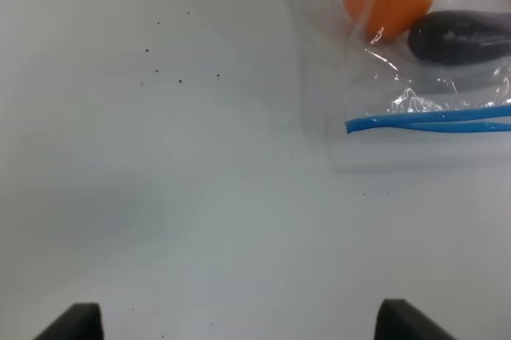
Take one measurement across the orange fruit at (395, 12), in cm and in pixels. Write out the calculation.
True size: about 7.3 cm
Endpoints: (347, 12), (426, 12)
Size in the image = 426 - 347 = 79 px
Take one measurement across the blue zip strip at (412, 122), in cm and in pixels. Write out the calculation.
True size: about 11.5 cm
Endpoints: (346, 125), (481, 119)
Size in the image = sqrt((481 - 346)^2 + (125 - 119)^2) = 135 px
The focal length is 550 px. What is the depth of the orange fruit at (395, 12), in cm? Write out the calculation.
Distance from the camera = focal length * true size / size in the image = 550 * 7.3 / 79 = 50.8 cm
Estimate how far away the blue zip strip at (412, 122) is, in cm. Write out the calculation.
Distance from the camera = focal length * true size / size in the image = 550 * 11.5 / 135 = 46.9 cm
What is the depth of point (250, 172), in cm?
44.8
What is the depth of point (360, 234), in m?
0.411
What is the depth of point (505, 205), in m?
0.422
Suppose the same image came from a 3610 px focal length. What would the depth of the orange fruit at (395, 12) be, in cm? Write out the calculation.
Distance from the camera = focal length * true size / size in the image = 3610 * 7.3 / 79 = 333.6 cm
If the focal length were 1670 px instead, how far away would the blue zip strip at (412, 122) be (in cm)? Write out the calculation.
Distance from the camera = focal length * true size / size in the image = 1670 * 11.5 / 135 = 142.3 cm
